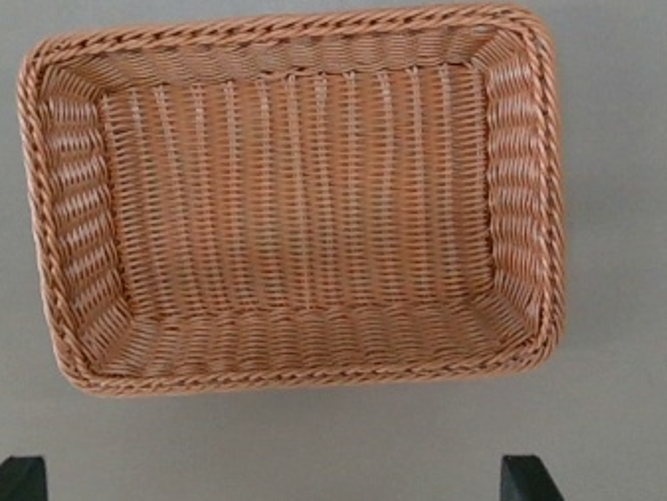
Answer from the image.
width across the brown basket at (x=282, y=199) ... 238 mm.
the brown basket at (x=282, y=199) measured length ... 339 mm.
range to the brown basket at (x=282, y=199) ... 554 mm.
